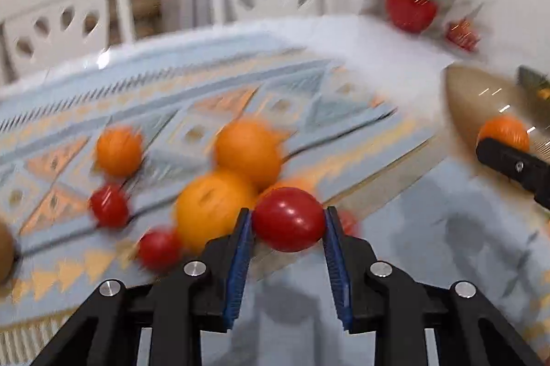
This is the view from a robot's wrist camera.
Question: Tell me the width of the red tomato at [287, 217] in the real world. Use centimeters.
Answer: 2.8 cm

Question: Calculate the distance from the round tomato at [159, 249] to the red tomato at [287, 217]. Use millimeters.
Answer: 101 mm

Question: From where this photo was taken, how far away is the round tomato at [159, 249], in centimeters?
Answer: 15.9 cm

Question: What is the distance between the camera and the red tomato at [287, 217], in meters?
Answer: 0.108 m

